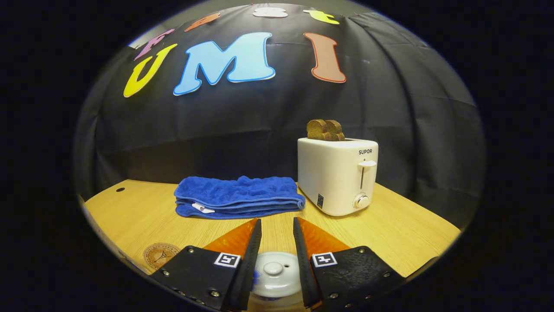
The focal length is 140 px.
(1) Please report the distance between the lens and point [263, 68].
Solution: 355 mm
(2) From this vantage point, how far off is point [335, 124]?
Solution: 294 mm
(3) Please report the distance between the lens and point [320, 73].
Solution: 394 mm
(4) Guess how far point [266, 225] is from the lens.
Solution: 229 mm
